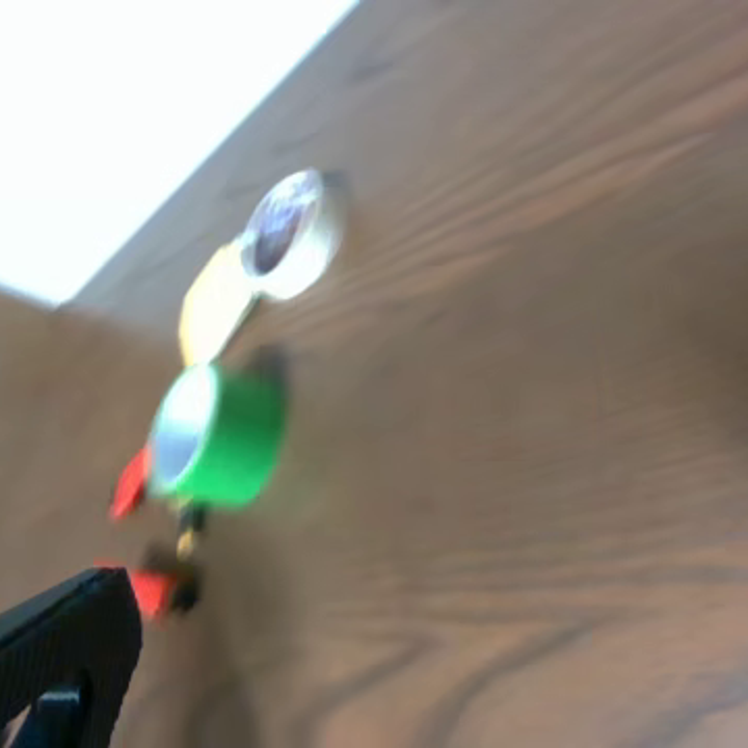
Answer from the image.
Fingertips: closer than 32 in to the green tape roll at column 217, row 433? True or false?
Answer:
true
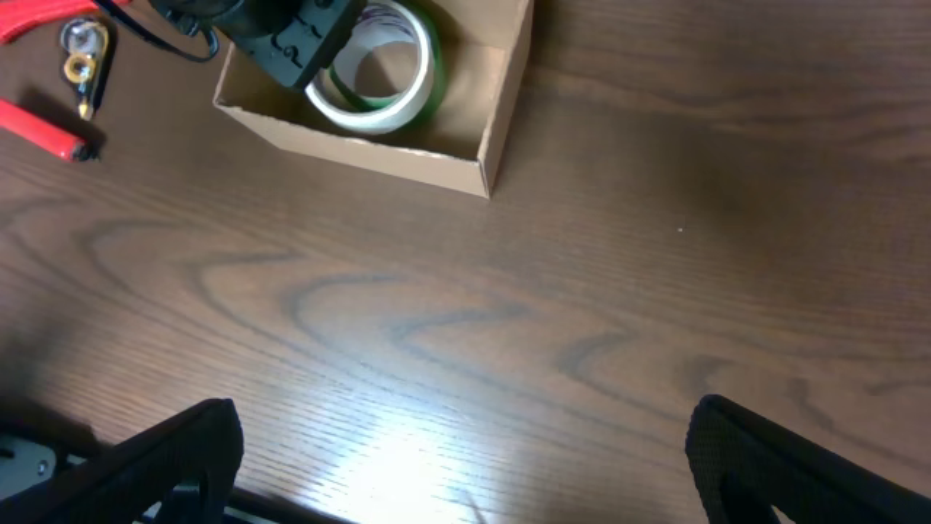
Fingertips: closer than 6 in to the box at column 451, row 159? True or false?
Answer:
false
